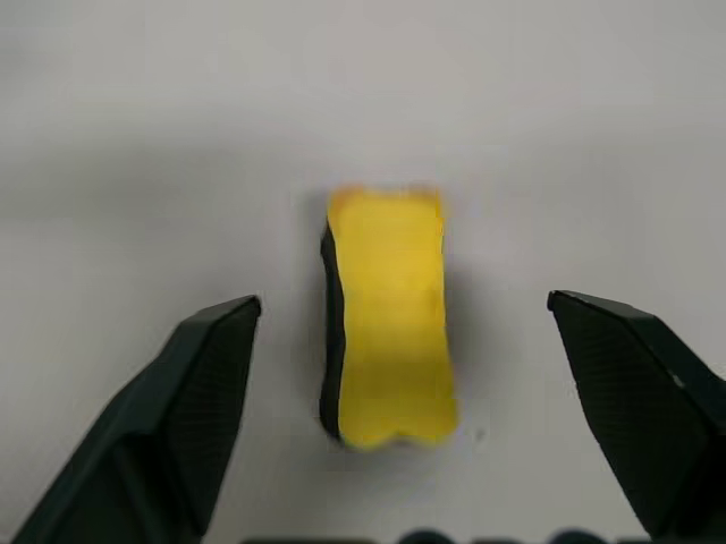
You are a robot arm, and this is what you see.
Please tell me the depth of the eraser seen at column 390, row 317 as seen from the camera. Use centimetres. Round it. 13 cm
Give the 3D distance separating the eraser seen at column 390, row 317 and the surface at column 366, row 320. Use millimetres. 7 mm
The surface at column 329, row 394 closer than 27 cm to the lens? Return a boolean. true
